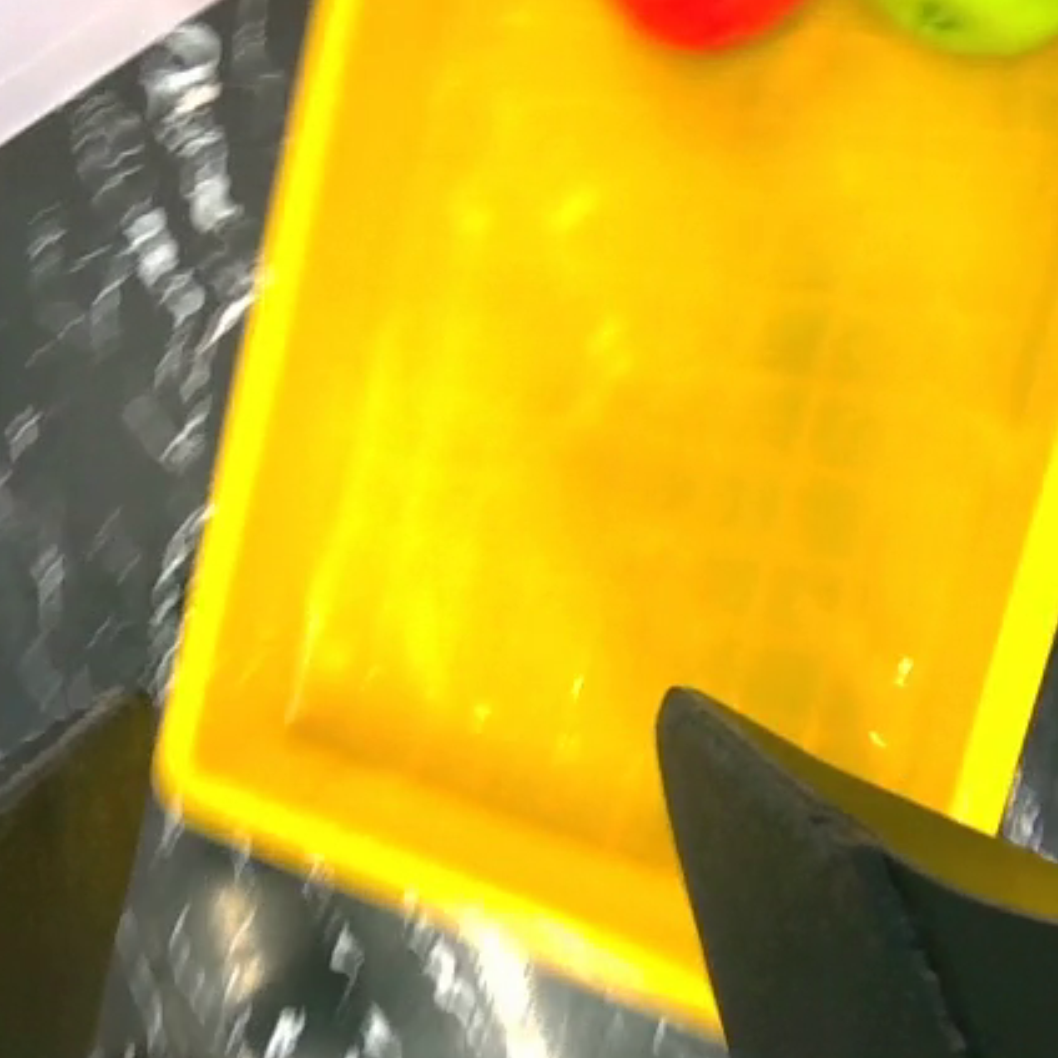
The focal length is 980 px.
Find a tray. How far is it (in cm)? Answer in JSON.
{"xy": [707, 373], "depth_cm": 32.7}
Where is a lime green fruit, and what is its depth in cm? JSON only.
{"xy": [979, 13], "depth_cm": 26.2}
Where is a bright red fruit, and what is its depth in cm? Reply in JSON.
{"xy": [689, 11], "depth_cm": 29.6}
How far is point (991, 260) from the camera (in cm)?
29.5
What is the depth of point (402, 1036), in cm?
37.2
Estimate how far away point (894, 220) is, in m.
0.304
